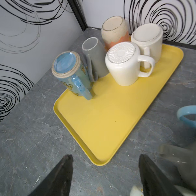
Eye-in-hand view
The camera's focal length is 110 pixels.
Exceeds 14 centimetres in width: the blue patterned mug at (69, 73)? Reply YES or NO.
NO
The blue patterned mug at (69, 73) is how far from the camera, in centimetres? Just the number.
27.6
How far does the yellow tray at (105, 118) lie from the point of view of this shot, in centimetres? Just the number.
31.2
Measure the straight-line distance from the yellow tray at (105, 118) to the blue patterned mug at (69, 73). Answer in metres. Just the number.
0.149
